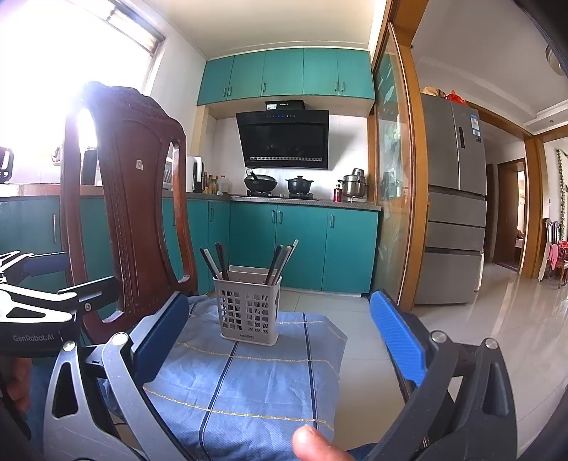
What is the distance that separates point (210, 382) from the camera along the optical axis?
30.8cm

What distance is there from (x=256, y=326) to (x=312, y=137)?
74.15 inches

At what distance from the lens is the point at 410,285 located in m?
1.17

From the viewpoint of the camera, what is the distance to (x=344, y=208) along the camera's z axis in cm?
168.6

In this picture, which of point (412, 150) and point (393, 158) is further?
point (393, 158)

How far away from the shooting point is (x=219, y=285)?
1.478 ft

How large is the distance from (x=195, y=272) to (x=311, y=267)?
1282 mm

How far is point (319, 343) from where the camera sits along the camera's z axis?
44.7 centimetres

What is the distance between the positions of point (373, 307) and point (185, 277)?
0.59 m

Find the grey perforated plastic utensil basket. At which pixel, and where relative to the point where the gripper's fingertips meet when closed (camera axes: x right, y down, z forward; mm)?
(248,312), offset (-72, 141, 317)

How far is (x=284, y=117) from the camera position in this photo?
1.85 m

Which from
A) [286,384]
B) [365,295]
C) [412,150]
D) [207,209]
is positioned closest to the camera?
[286,384]

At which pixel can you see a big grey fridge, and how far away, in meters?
(455, 198), 1.324 meters

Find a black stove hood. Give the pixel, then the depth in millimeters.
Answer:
(284,140), 2017 millimeters

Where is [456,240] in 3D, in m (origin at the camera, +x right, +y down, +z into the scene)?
(1.422, 0.085, 1.354)

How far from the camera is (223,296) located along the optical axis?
0.45 meters

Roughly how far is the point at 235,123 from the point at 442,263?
254.3cm

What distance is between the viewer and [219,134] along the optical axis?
2.34 metres

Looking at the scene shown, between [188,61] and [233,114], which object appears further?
[233,114]

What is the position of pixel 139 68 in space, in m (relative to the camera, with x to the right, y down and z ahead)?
(-1.146, -1.309, 1.109)
